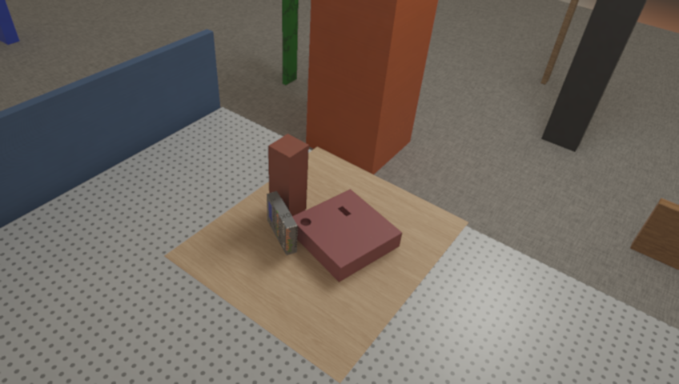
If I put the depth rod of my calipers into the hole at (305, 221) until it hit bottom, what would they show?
about 0.4 inches
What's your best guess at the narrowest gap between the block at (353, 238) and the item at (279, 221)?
about 0.3 inches
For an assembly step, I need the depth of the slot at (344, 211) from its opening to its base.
about 0.6 inches
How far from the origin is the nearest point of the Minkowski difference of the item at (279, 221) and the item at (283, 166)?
about 0.2 inches
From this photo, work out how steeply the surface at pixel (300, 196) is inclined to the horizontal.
about 90 deg
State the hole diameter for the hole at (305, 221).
about 0.8 inches
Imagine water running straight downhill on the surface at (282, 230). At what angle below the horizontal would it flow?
about 89 deg
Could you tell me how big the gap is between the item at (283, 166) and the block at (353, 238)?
about 0.8 inches
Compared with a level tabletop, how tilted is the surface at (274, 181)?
about 90 deg
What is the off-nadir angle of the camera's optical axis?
about 49 deg
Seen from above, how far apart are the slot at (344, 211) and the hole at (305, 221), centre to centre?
about 3.0 inches
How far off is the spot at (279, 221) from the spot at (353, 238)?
about 5.2 inches
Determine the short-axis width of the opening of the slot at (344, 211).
about 0.5 inches
